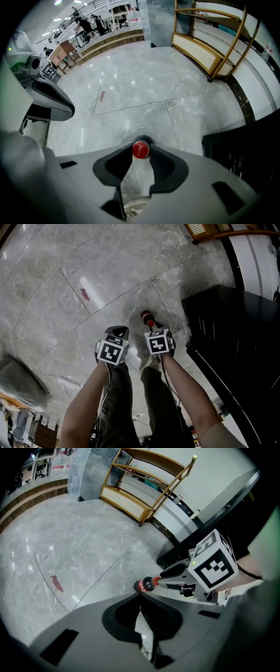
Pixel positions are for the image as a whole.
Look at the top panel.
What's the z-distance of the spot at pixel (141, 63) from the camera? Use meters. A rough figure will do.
0.49 m
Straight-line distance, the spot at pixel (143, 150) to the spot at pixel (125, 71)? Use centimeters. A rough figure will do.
54 cm
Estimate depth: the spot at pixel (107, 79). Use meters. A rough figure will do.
0.46 m
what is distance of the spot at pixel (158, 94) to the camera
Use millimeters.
340 mm
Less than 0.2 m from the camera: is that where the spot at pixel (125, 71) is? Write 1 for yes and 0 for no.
0
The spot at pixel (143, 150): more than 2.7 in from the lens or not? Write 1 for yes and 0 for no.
1
